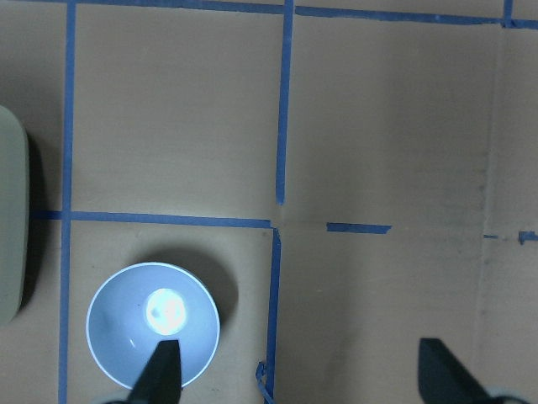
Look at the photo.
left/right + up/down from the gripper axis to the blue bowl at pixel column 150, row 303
The gripper should go 152mm to the left and 88mm down.
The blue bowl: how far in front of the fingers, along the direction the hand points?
It's 281mm.
